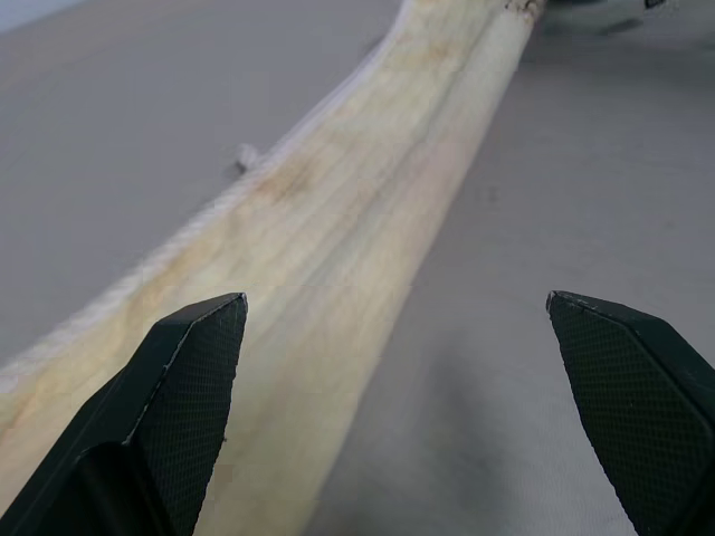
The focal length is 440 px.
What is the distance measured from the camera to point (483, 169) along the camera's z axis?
22.0 centimetres

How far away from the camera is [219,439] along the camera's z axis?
0.085 meters

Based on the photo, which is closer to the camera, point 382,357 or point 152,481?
point 152,481

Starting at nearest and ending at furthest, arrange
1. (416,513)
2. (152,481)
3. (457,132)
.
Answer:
(152,481) → (416,513) → (457,132)

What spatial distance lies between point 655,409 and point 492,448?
73 millimetres

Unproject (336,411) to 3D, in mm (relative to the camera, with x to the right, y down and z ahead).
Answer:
(-7, 47, 145)

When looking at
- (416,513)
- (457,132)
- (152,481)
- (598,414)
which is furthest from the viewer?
(457,132)

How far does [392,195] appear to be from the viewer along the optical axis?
0.209 m

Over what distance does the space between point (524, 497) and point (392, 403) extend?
0.046m

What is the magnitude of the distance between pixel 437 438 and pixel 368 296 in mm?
58

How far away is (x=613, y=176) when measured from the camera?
207mm

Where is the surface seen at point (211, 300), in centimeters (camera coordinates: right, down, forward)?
(-3.2, 0.7, 9.7)

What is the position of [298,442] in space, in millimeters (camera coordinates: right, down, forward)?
(-19, 54, 138)

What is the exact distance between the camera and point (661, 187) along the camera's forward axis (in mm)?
199

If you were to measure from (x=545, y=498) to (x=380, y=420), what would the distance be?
0.170ft

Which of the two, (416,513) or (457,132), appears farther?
(457,132)

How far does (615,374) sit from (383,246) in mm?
118

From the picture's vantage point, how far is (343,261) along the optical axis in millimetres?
180

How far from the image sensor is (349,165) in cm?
22.6

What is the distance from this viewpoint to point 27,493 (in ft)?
0.172

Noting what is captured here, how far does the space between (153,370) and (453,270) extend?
13.4 cm

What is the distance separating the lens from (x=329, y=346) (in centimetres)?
15.6

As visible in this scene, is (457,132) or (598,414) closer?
(598,414)
